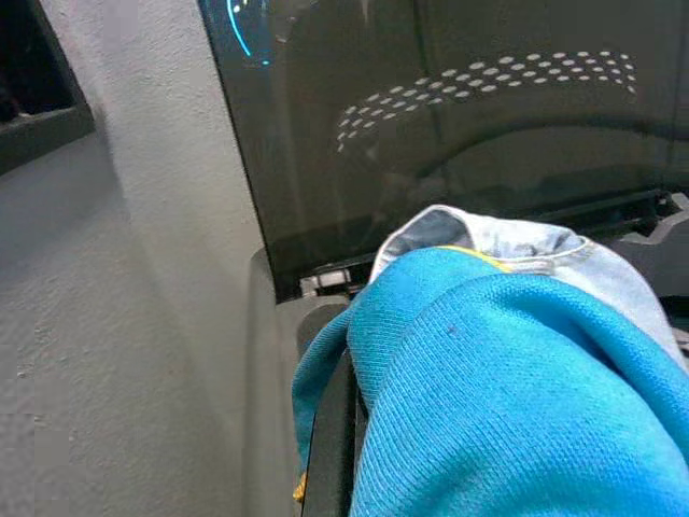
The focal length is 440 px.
1. Let me know the depth of the surface at (464, 408). Round it. Say it as you would aloud.
six centimetres
2. So how far away from us is the blue cloth @ (516, 388) in this picture? Round it. Say it as you would aloud.
six centimetres
3. what is distance between the surface at (576, 125) and the blue cloth @ (516, 388)
Round it. Say it as you would aloud.
thirty-nine centimetres
